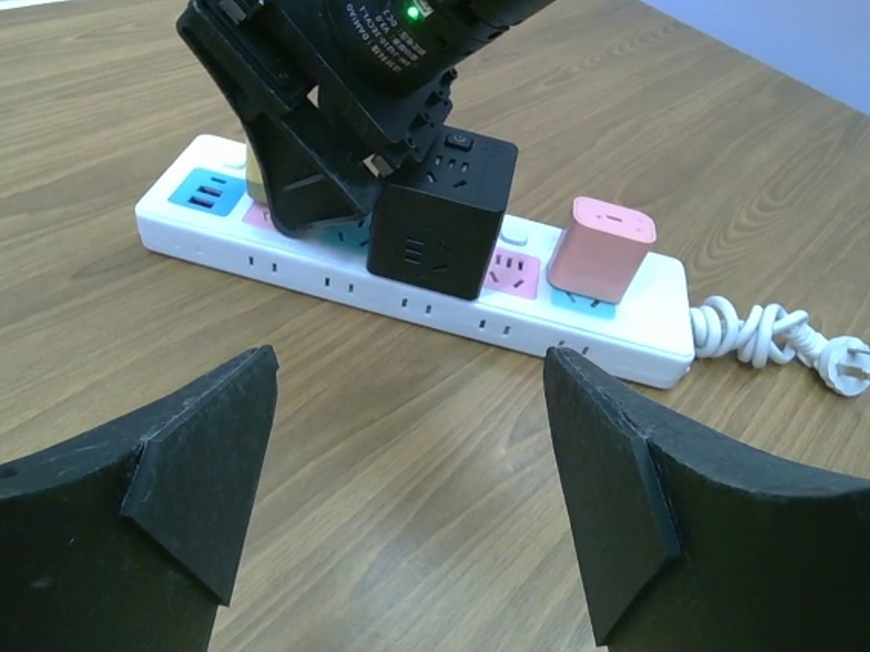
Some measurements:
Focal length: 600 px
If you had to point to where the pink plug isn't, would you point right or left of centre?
left

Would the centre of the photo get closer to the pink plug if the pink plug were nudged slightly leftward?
yes

